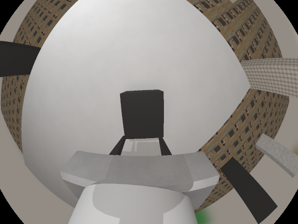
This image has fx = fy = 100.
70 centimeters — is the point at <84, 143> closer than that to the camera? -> Yes
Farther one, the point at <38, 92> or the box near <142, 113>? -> The point at <38, 92>
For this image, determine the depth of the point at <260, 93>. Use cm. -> 127.3 centimeters
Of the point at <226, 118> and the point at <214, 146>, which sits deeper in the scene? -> The point at <214, 146>
